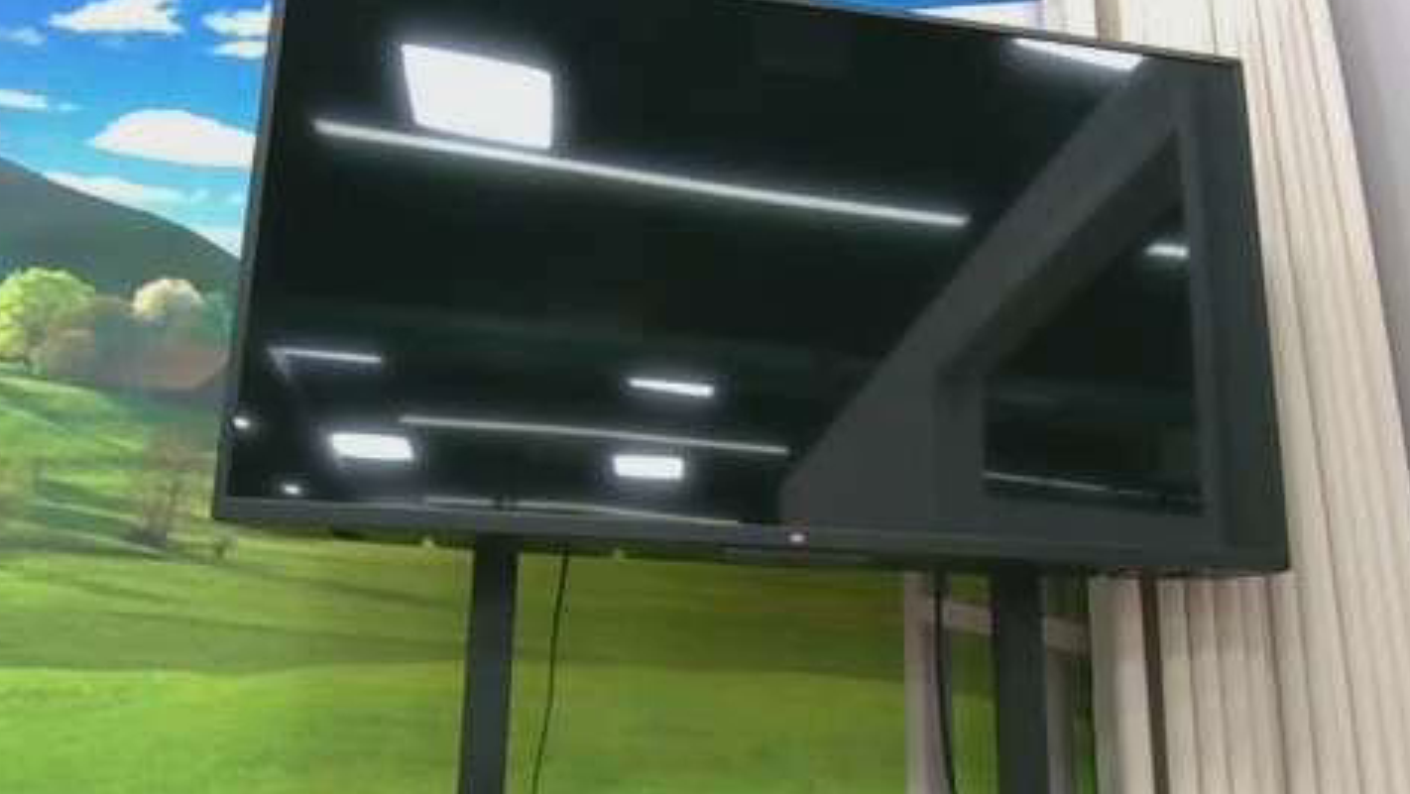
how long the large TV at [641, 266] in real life It comes to about 94.4 centimeters.
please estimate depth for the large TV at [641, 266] Its depth is about 103.8 centimeters.
